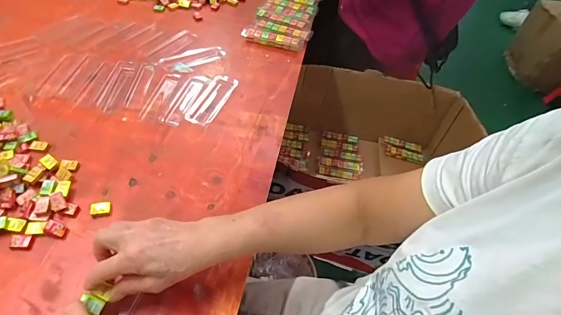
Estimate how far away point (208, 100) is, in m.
0.620
